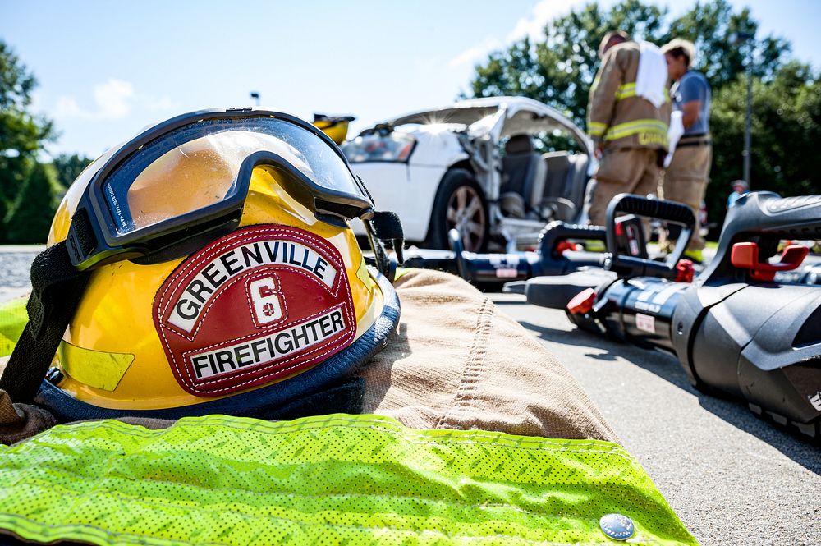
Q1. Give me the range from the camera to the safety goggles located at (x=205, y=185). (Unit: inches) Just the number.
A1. 16.8

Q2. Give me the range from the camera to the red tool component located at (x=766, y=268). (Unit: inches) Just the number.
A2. 24.2

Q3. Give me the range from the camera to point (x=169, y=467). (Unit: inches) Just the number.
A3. 13.5

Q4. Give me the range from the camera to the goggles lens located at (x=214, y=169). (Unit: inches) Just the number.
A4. 17.1

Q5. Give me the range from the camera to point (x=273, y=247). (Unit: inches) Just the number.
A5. 17.4

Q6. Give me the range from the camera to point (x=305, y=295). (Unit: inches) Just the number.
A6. 18.0

